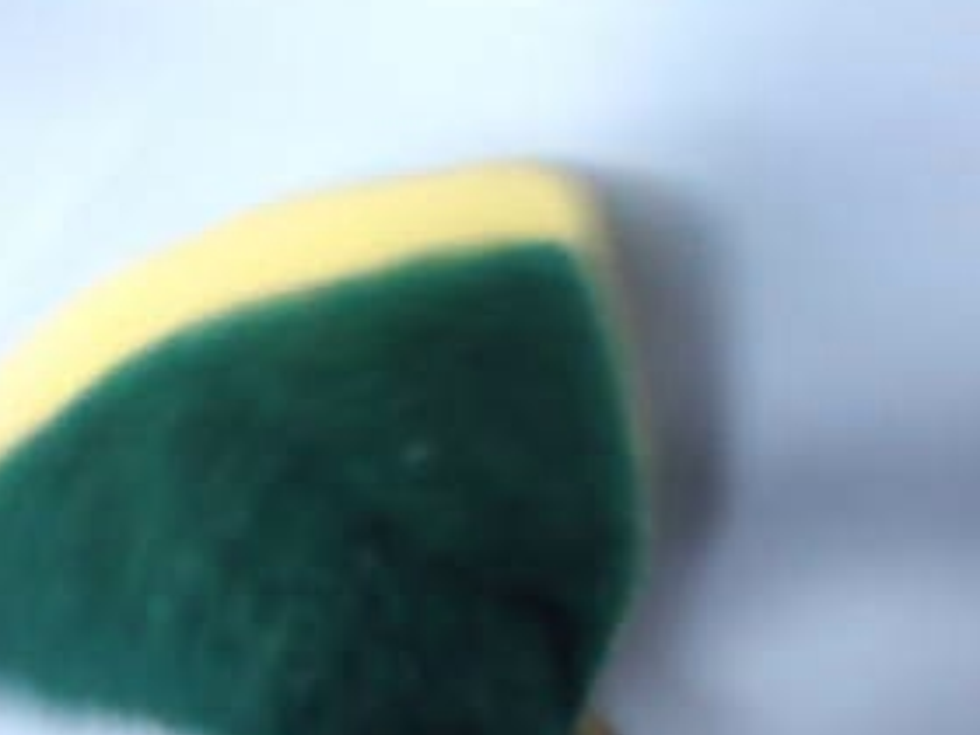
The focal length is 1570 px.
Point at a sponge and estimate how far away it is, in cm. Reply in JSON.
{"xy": [292, 505], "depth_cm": 15.4}
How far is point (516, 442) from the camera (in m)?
0.168
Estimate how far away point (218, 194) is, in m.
0.191
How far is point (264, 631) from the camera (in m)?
0.141
